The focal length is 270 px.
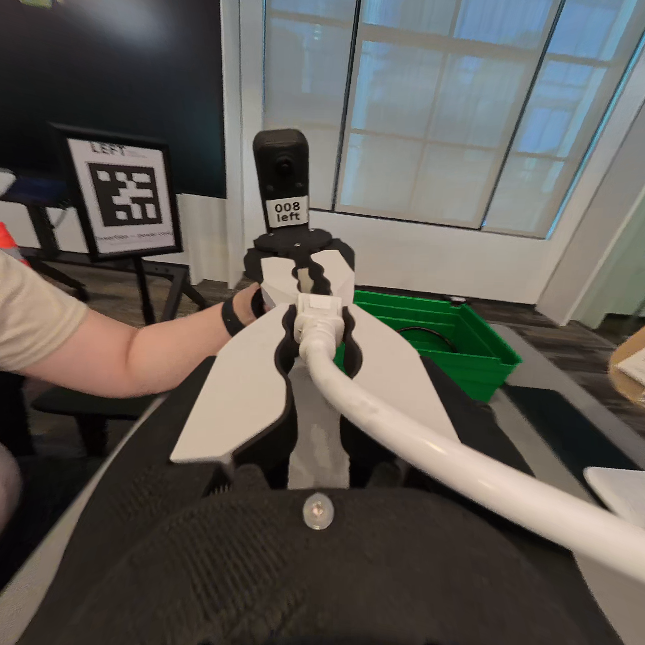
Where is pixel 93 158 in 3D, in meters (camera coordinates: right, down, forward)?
(-0.548, -0.392, 0.647)

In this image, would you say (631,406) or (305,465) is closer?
(305,465)

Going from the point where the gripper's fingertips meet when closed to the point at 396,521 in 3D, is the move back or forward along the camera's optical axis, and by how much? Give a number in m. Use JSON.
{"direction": "back", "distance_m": 0.097}

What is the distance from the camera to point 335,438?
367 millimetres

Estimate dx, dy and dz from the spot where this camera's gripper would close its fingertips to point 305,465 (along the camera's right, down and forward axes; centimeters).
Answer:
(-1.9, 18.0, 18.2)

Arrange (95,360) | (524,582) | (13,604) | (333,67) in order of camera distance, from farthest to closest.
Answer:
(333,67), (95,360), (13,604), (524,582)

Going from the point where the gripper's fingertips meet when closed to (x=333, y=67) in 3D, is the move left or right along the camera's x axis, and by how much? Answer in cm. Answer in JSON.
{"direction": "right", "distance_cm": 8.9}

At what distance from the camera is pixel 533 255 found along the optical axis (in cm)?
286.0

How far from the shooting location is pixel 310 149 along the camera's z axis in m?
2.501

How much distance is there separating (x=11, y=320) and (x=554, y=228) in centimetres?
375.9

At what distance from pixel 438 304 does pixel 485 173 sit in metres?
2.753

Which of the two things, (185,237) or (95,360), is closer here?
(95,360)

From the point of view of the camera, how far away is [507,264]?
2.905 meters

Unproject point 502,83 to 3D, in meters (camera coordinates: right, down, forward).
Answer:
(1.512, -2.015, 2.278)

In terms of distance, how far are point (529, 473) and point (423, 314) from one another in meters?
0.564

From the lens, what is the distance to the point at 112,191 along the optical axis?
2.291 feet

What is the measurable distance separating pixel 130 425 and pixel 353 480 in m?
1.236

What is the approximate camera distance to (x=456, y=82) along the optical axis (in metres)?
2.277

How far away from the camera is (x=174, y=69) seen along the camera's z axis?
3.523 ft

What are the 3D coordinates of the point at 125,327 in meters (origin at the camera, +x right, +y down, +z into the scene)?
(-0.285, 0.007, 0.393)

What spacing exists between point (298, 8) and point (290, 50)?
0.835 ft

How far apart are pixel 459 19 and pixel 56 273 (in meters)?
3.493

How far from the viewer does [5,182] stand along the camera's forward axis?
245.4cm

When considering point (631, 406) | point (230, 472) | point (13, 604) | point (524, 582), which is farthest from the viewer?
point (631, 406)

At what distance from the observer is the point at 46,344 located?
1.031 ft

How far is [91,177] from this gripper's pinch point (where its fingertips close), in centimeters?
83.3

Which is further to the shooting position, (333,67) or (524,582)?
(333,67)
